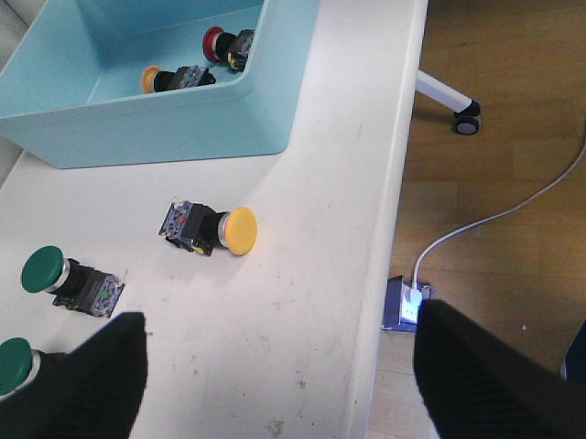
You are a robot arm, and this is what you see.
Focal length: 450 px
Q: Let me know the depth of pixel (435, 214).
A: about 114.7cm
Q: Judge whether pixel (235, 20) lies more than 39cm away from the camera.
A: yes
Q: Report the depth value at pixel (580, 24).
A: about 125.6cm
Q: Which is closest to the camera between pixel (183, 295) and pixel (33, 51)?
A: pixel (183, 295)
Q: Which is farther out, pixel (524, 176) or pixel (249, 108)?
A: pixel (524, 176)
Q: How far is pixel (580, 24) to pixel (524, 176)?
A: about 51.6cm
